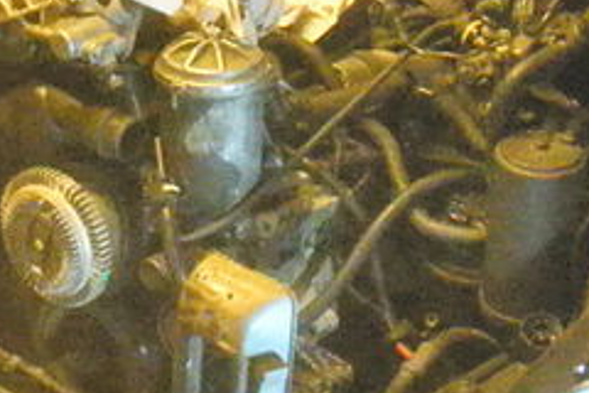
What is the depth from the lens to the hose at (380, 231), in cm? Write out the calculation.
Edges: (298, 317), (457, 167)
Physical size parallel to the image plane ≈ 24.3 cm
Size in the image = sqrt((457 - 298)^2 + (317 - 167)^2) = 219 px
Focal length ≈ 1720 px
Distance = focal length * physical size / size in the image = 1720 * 24.3 / 219 = 190.8 cm
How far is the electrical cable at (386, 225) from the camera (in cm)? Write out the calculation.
Edges: (299, 314), (459, 166)
Physical size parallel to the image plane ≈ 24.2 cm
Size in the image = sqrt((459 - 299)^2 + (314 - 166)^2) = 218 px
Distance = focal length * physical size / size in the image = 1720 * 24.2 / 218 = 190.9 cm
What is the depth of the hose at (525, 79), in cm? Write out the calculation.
Edges: (574, 38), (485, 128)
Physical size parallel to the image plane ≈ 15.0 cm
Size in the image = sqrt((574 - 485)^2 + (128 - 38)^2) = 127 px
Distance = focal length * physical size / size in the image = 1720 * 15.0 / 127 = 203.1 cm
